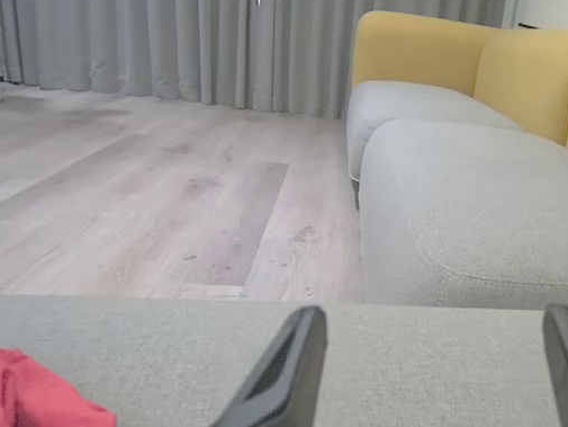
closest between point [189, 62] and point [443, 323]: Point [443, 323]
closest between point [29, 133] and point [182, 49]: Point [29, 133]
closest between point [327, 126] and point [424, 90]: Point [424, 90]
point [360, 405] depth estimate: 29cm
